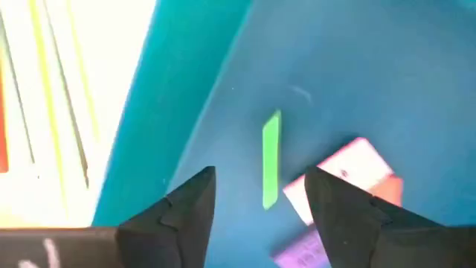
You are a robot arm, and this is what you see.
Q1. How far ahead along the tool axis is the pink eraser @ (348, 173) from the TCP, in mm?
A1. 10mm

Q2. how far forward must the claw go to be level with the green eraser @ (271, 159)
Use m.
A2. 0.014m

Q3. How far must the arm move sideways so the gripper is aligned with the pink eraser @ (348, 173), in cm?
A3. right by 4.4cm

